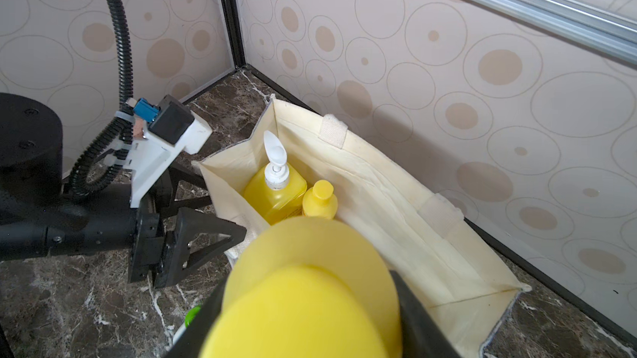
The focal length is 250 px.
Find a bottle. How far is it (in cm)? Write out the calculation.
Position in the image: (320, 200)
Edge pixels: (304, 196), (337, 201)
Span in the image = √((337 − 304)² + (201 − 196)²) = 33 px
Physical span ≈ 4.9 cm
Depth = focal length × physical span ÷ span in the image = 250 × 4.9 ÷ 33 = 37.1 cm
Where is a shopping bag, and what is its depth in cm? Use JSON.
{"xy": [467, 288], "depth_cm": 31.5}
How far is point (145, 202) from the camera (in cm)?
22.5
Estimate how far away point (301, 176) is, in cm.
38.6
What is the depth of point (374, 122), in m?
0.652
